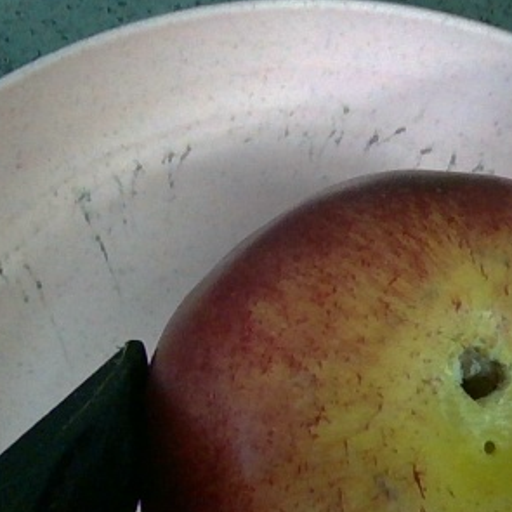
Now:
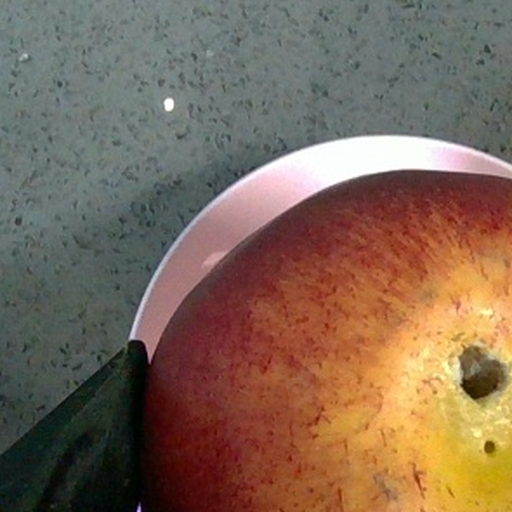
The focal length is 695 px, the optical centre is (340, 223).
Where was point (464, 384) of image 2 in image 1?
moved
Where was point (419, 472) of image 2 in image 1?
moved
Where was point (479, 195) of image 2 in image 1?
on the gripper
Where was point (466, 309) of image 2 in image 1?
moved
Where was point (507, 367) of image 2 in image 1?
moved
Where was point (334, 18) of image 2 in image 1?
out of view
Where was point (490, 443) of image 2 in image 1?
moved
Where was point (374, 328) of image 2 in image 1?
moved
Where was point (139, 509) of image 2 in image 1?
on the gripper
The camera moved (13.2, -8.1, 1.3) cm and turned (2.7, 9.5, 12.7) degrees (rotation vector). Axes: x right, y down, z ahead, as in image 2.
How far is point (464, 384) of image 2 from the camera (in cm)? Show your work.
In image 1: it moved, so can't triangulate
Estimated depth ≈ 7.7 cm
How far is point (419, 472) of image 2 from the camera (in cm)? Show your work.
In image 1: it moved, so can't triangulate
Estimated depth ≈ 7.2 cm
